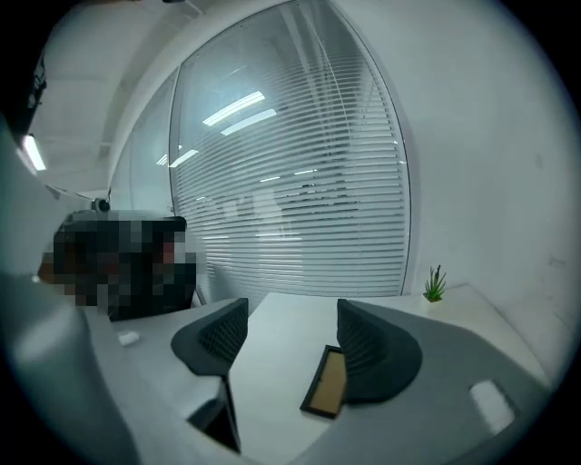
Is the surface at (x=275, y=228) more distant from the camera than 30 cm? Yes
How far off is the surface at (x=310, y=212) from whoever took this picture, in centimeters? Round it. It's 46 cm away.
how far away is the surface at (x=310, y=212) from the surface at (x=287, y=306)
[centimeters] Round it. Around 34 cm, point to point.
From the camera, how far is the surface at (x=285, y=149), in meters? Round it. About 0.44 m.
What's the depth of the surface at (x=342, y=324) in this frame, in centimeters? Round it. Looks like 8 cm.
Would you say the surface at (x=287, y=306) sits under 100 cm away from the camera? Yes
